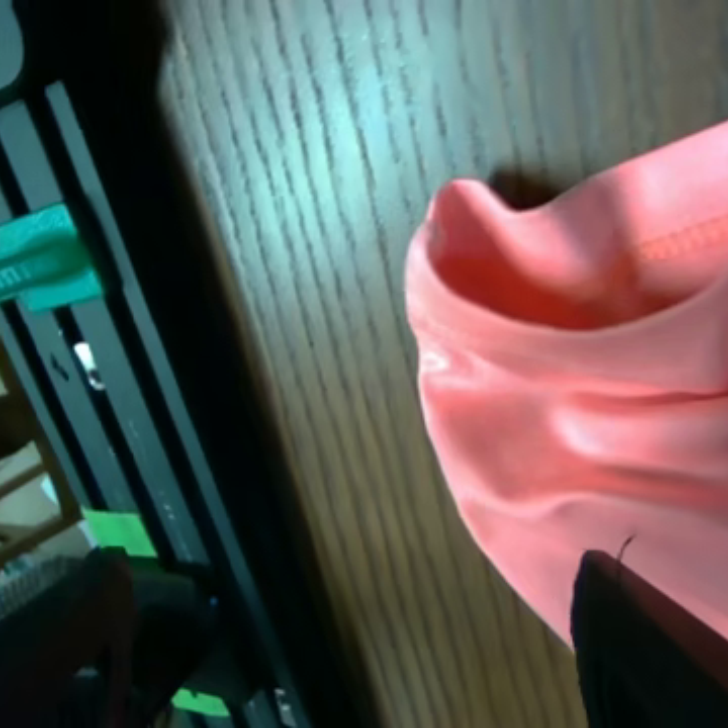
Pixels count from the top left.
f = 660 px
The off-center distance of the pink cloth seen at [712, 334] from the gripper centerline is 6.2cm to the right.
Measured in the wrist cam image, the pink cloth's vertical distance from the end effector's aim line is 2.8cm up.
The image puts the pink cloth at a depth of 11.3cm.
